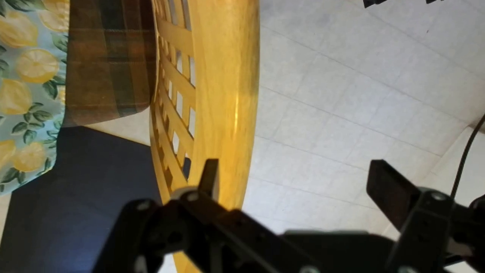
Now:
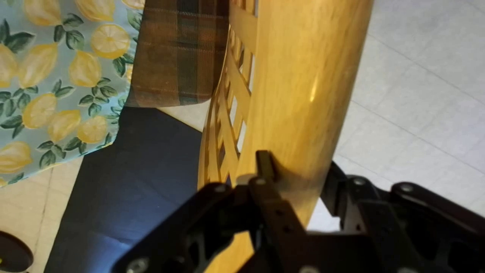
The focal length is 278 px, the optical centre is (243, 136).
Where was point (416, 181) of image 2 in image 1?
[338, 151]
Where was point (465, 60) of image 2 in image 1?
[354, 46]
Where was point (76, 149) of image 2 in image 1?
[15, 180]
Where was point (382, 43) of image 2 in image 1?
[290, 39]
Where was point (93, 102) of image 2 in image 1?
[27, 129]
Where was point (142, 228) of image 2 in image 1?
[94, 255]
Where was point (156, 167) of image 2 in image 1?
[99, 188]
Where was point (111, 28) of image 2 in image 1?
[36, 53]
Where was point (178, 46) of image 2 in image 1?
[109, 62]
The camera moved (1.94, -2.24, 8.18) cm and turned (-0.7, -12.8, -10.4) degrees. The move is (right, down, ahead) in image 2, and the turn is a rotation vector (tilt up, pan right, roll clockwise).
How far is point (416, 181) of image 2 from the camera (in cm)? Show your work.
Same point in image 1: (338, 151)
Lens distortion: small
Corrected for the turn = (338, 151) rotated by (0.7, 12.8, 10.4) degrees = (409, 174)
Shift in x = 409 - 416 = -7 px, too small to triangulate
Estimated depth ≈ 125.4 cm
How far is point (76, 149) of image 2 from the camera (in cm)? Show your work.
Same point in image 1: (15, 180)
Lens distortion: small
Corrected for the turn = (15, 180) rotated by (0.7, 12.8, 10.4) degrees = (101, 140)
Shift in x = 101 - 76 = 25 px
Pixels from centre = 101 - 243 = -142 px
Depth = (focal length * move right - pixels from centre * move ahead) / shift = (278 * 1.94 - (-142) * 8.18) / 25 = (539.32 - (-1161.56)) / 25 = 1700.88 / 25 = 68.0 cm
